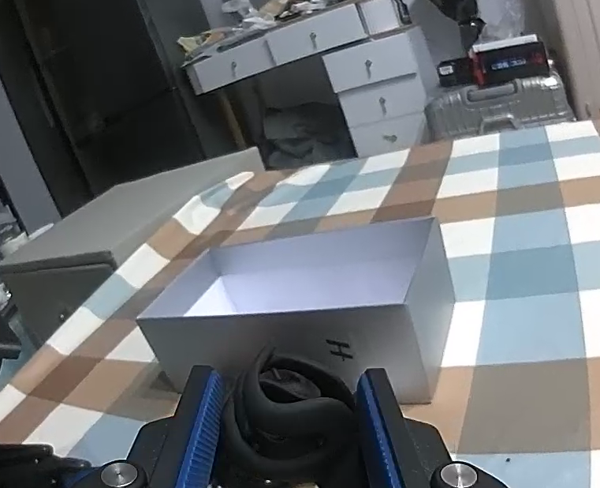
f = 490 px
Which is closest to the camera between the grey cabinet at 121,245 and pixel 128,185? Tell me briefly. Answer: The nearer one is the grey cabinet at 121,245.
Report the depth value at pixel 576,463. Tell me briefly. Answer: Depth: 17.0 cm.
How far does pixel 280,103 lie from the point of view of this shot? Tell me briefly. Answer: Depth: 237.4 cm.
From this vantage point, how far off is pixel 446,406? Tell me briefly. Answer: It's about 23.4 cm away.
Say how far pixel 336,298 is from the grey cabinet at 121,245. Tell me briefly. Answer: The distance is about 33.8 cm.
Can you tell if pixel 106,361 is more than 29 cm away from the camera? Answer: yes
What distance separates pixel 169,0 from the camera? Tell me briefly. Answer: It's roughly 206.5 cm from the lens.
